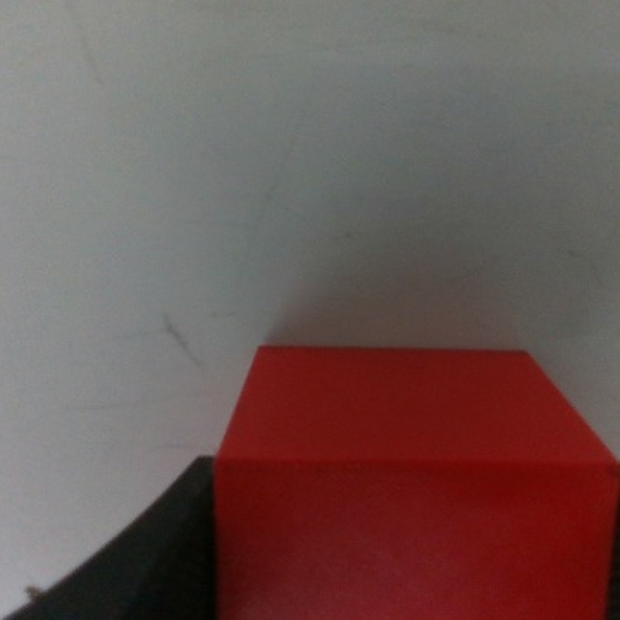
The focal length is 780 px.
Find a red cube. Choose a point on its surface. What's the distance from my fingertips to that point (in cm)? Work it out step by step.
Where the fingertips would meet: at (396, 524), depth ~ 11.9 cm
Red cube: at (419, 472), depth ~ 9.1 cm
Forward = object depth - fingertip depth = 9.1 - 11.9 = -2.8 cm
Right of the fingertips ~ 0.1 cm
Down from the fingertips ~ -1.4 cm
Straight-line distance = sqrt(forward**2 + right**2 + down**2) = sqrt((-2.8)**2 + 0.1**2 + (-1.4)**2) = 3.1 cm
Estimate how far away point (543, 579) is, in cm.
9.4
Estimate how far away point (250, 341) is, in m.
0.139
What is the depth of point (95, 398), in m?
0.140
